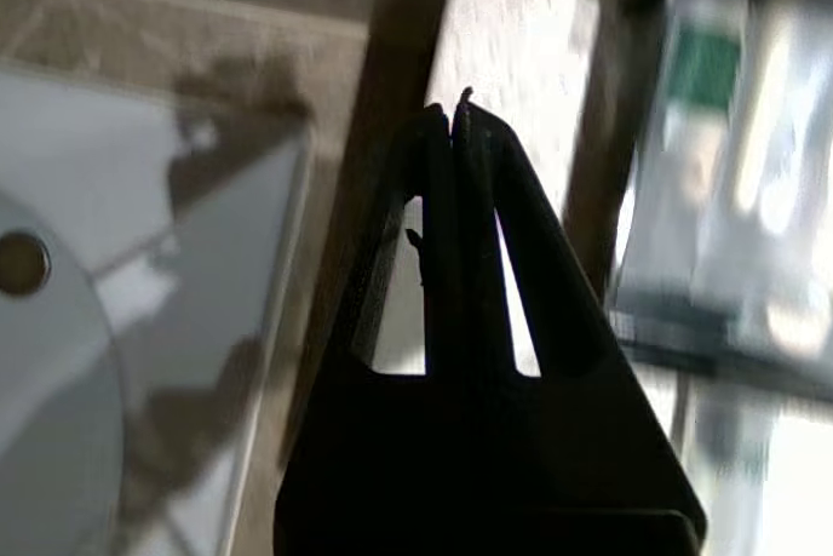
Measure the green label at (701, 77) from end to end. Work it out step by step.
True size ≈ 3.1 cm
Edge pixels: (695, 106), (712, 33)
Size in the image = √((712 - 695)² + (106 - 33)²) = 75 px
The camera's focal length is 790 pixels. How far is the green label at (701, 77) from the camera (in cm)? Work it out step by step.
Depth = focal length × true size / size in the image = 790 × 3.1 / 75 = 32.7 cm
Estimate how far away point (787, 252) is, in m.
0.306
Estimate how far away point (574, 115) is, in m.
0.341
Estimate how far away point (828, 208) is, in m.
0.307
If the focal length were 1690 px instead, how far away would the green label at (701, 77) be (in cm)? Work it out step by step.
Depth = focal length × true size / size in the image = 1690 × 3.1 / 75 = 69.9 cm
